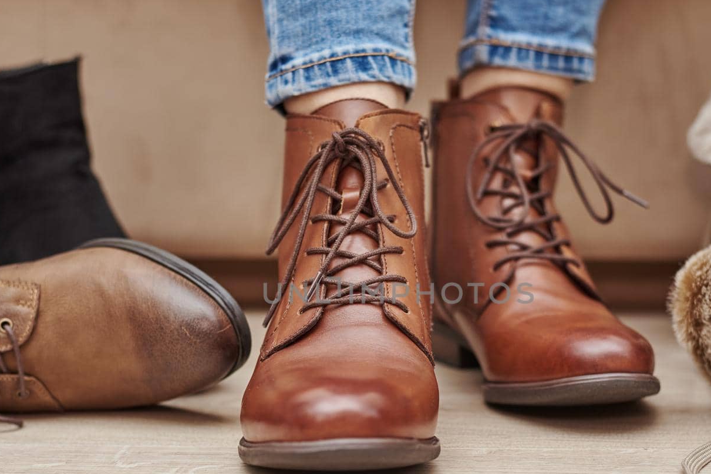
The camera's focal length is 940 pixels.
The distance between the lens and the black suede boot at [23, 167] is 0.711 meters.
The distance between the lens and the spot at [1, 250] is 0.711 meters.
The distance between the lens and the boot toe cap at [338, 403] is 0.411 meters.
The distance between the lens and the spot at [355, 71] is 0.519 meters.
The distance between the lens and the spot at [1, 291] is 0.529 meters.
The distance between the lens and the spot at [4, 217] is 0.711 meters.
